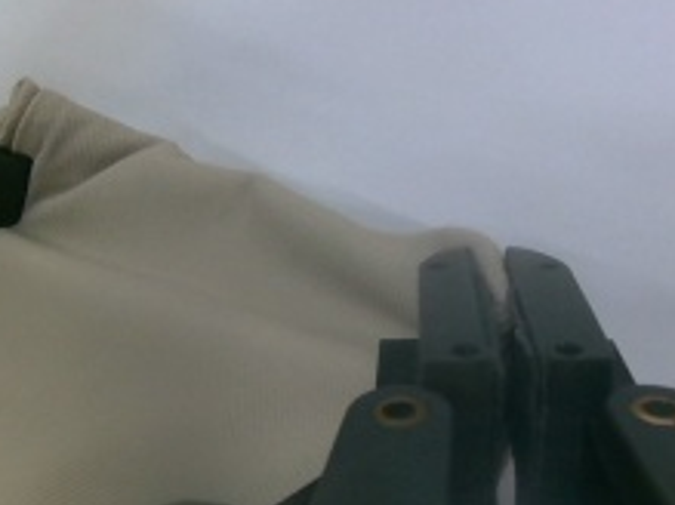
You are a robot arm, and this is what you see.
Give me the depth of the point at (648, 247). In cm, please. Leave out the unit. 16.0
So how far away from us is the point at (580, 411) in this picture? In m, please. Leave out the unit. 0.074
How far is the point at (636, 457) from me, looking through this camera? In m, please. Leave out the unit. 0.059
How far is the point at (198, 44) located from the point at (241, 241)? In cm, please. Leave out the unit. 12.7
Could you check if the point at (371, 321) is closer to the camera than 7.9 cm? No
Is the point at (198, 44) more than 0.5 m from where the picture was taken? No
